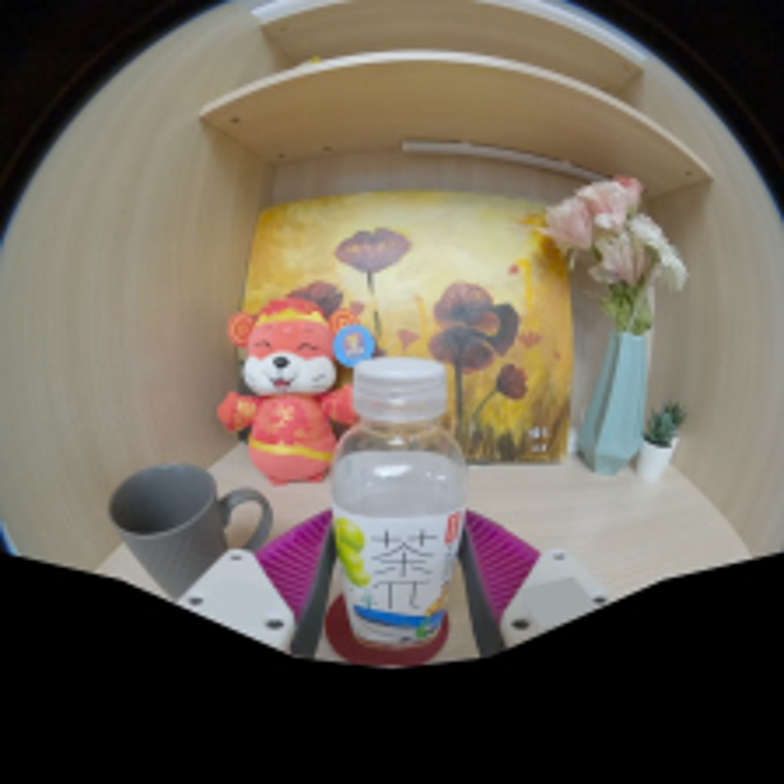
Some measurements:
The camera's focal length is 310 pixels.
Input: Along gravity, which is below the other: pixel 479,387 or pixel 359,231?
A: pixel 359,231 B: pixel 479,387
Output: B: pixel 479,387
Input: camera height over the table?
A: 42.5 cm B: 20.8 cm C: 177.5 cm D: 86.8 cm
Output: B: 20.8 cm
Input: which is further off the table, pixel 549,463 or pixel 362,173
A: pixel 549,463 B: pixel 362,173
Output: B: pixel 362,173
